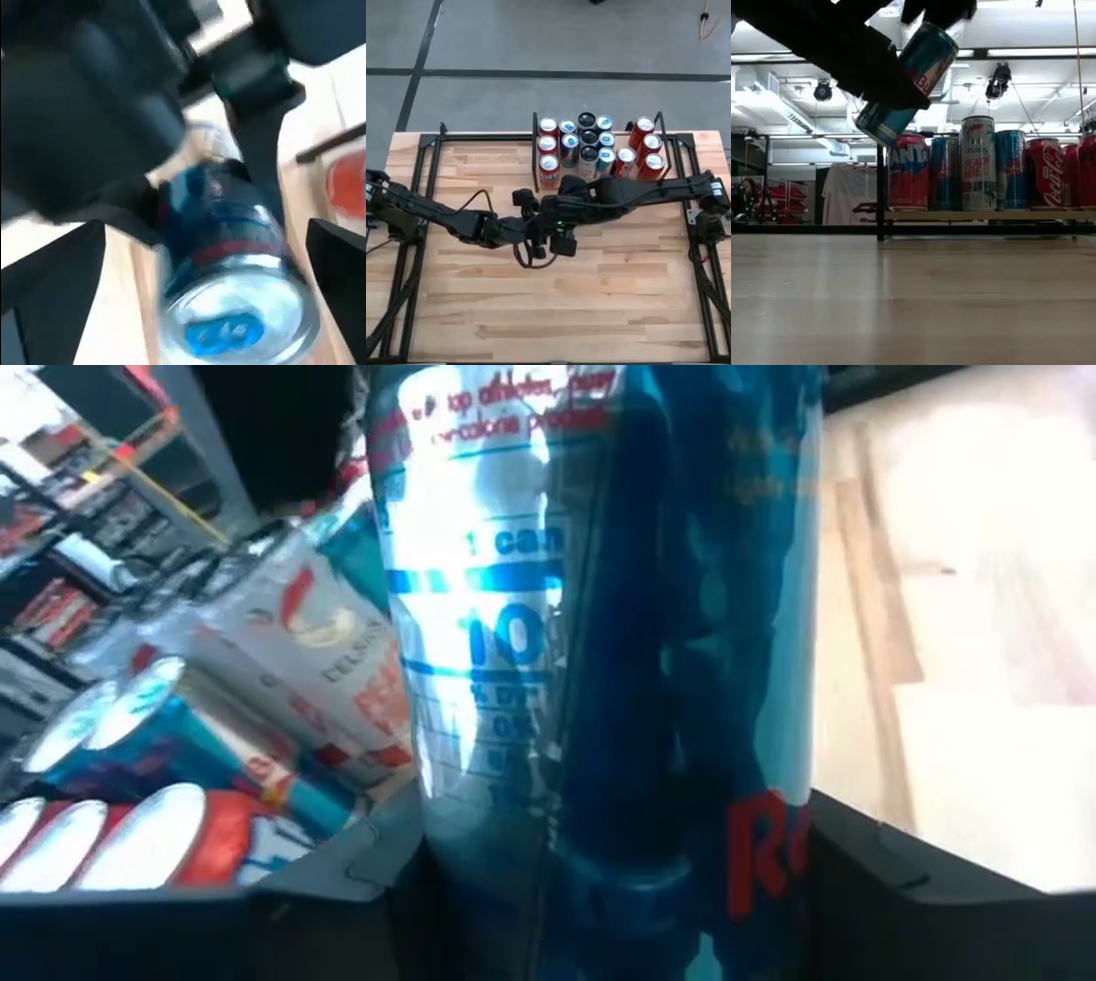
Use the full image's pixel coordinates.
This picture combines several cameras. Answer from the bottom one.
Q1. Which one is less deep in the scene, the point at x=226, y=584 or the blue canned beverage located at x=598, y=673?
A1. blue canned beverage located at x=598, y=673

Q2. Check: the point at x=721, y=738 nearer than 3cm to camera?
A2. No.

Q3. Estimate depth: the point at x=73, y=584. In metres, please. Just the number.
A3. 2.750

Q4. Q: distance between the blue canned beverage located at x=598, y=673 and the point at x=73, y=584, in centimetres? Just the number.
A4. 364.5

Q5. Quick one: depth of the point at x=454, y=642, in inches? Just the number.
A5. 2.4

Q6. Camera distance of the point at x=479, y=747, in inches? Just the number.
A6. 2.4

